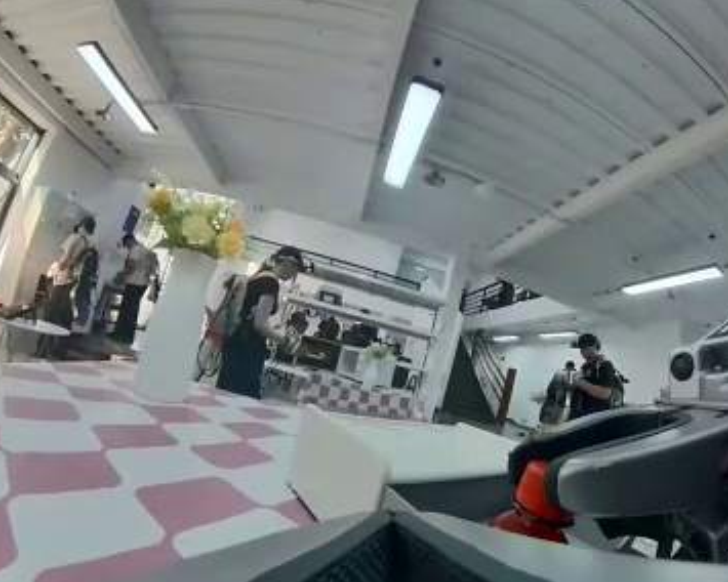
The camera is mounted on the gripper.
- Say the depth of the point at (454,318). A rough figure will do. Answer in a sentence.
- The point at (454,318) appears at a camera distance of 400 centimeters.
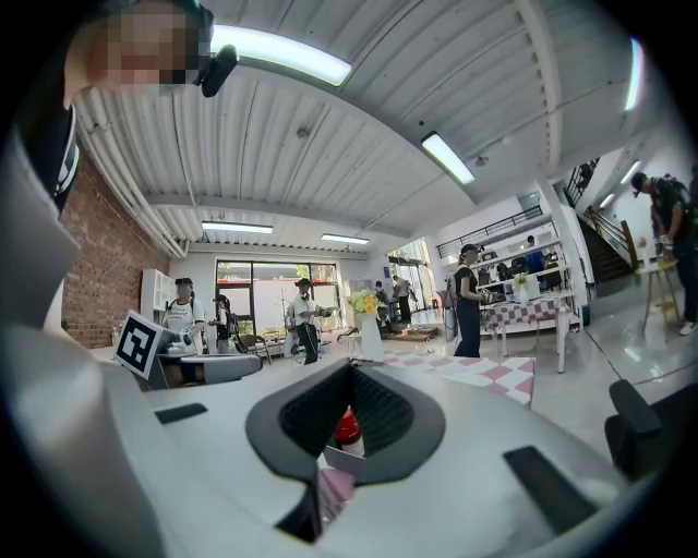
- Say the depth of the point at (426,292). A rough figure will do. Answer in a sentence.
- The point at (426,292) appears at a camera distance of 563 centimeters.
